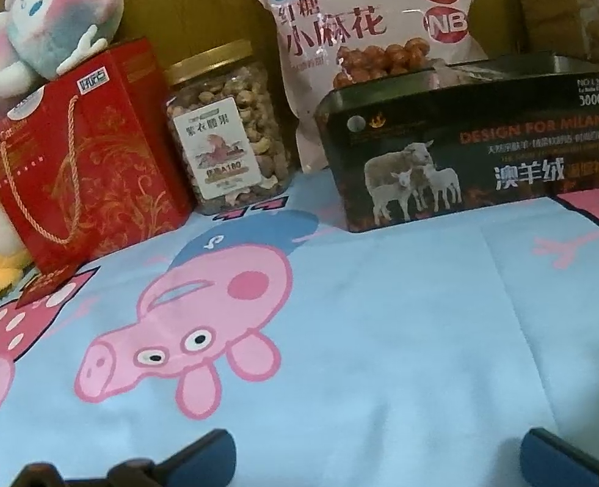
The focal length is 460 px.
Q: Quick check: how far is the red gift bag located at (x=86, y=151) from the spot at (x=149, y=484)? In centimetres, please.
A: Somewhere around 40.1 centimeters.
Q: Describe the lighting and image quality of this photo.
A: Dim indoor light, slightly soft and grainy
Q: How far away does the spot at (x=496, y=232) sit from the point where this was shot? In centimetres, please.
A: The camera is 25.0 centimeters from the spot at (x=496, y=232).
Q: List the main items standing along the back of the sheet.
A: Red gift bag, jar of nuts, snack bag, black box, plush toy
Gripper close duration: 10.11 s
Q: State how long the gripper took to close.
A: The gripper took 10.11 s to close.
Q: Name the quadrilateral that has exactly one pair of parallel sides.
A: A trapezoid (trapezium)
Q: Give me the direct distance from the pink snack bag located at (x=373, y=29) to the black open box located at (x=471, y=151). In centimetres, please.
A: Roughly 19.3 centimeters in a straight line.
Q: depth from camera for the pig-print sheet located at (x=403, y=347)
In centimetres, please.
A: The depth is 19.6 centimeters.
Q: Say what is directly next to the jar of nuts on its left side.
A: A red gift bag or box
